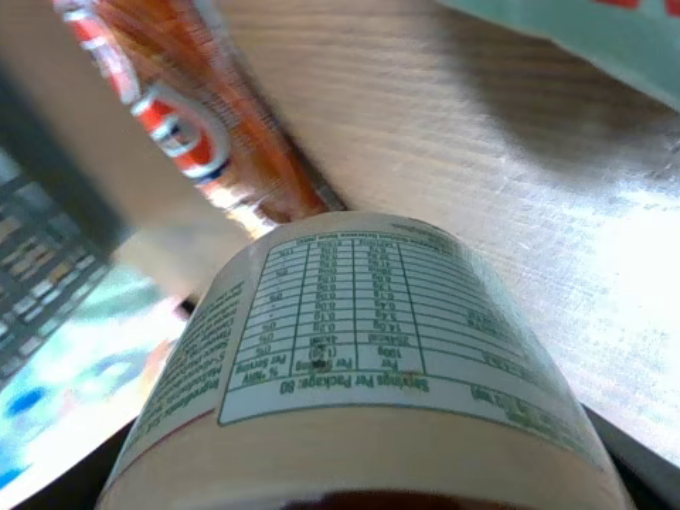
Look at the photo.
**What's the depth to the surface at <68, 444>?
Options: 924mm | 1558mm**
924mm

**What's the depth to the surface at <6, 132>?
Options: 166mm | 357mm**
357mm

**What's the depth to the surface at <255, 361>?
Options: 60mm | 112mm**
60mm

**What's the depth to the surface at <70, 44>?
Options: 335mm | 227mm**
227mm

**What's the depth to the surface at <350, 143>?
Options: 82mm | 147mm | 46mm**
147mm

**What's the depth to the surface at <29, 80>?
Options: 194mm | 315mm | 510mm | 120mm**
315mm

